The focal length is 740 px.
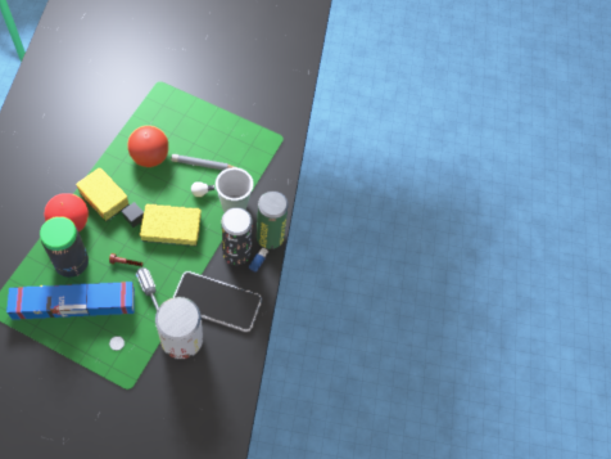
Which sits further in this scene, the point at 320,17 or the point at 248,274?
the point at 320,17

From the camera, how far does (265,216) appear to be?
4.203 ft

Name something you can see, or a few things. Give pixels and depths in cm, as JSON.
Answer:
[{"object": "can", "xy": [271, 219], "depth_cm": 128.1}, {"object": "phone", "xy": [220, 301], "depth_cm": 132.6}, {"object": "sponge", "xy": [103, 194], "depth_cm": 137.3}]

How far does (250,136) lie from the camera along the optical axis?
1.50 meters

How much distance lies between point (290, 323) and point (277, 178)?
0.86 metres

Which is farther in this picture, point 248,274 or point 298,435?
point 298,435

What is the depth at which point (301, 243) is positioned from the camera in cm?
235.4

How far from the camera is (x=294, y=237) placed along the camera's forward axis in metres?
2.36

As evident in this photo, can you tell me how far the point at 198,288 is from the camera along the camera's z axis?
4.375ft

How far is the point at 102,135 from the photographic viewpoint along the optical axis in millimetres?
1475

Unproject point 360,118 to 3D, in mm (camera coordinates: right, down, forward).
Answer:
(192, -390, 2595)

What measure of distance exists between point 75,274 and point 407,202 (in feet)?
4.52

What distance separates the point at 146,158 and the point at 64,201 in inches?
6.92

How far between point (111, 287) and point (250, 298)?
0.25 meters

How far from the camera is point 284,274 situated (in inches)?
90.58

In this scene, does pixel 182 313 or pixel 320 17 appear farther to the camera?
pixel 320 17

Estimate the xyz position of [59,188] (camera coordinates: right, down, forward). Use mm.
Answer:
(-479, -80, 1413)

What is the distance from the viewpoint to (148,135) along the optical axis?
1.39 meters
